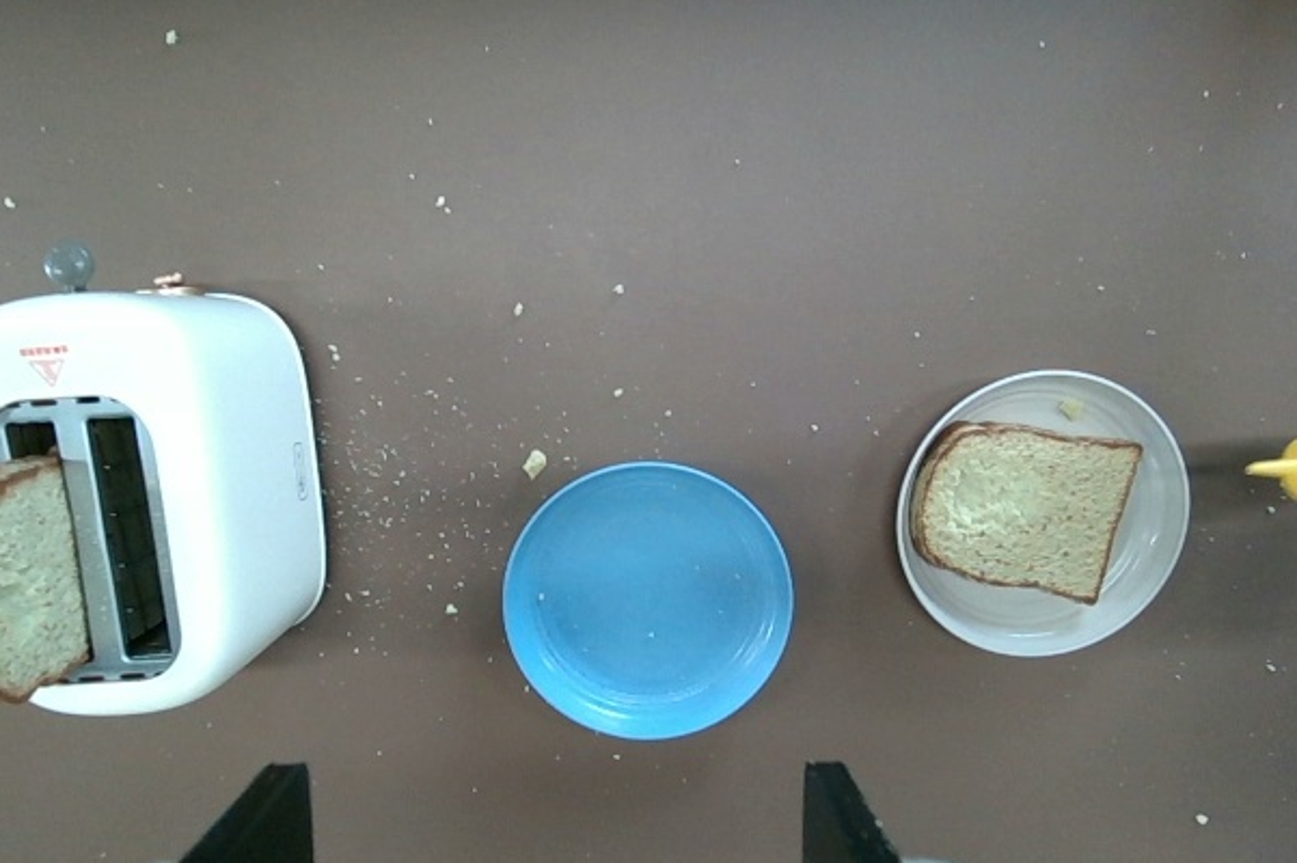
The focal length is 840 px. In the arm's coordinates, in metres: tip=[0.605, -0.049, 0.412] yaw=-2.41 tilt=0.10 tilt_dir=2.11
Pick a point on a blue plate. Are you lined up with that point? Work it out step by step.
Blue plate: at (646, 600)
Where the gripper would land: (610, 440)
Error right in the image ≈ 0.022 m
Error up in the image ≈ -0.113 m
Image right, in the arm's axes = (cos(yaw), sin(yaw)) = (cos(-2.41), sin(-2.41)) = (-0.744, -0.668)
Image up, in the arm's axes = (-sin(yaw), cos(yaw)) = (0.668, -0.744)
Move = error right × image right + error up × image up = 0.022 × (-0.744, -0.668) + (-0.113) × (0.668, -0.744) = (-0.092, 0.069) m
Goal = tip + move = (0.605, -0.049) + (-0.092, 0.069) = (0.513, 0.020) m
Distance to move = √((-0.092)² + 0.069²) = 0.115 m
Lined up (within 0.02 m)? 0.115 ≥ 0.02, so no
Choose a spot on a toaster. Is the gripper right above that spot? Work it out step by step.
Toaster: at (167, 391)
Where the gripper would land: (610, 440)
Error right in the image ≈ -0.215 m
Error up in the image ≈ 0.054 m
Image right, in the arm's axes = (cos(yaw), sin(yaw)) = (cos(-2.41), sin(-2.41)) = (-0.744, -0.668)
Image up, in the arm's axes = (-sin(yaw), cos(yaw)) = (0.668, -0.744)
Move = error right × image right + error up × image up = -0.215 × (-0.744, -0.668) + 0.054 × (0.668, -0.744) = (0.196, 0.103) m
Goal = tip + move = (0.605, -0.049) + (0.196, 0.103) = (0.801, 0.054) m
Distance to move = √(0.196² + 0.103²) = 0.221 m
Lined up (within 0.02 m)? 0.221 ≥ 0.02, so no
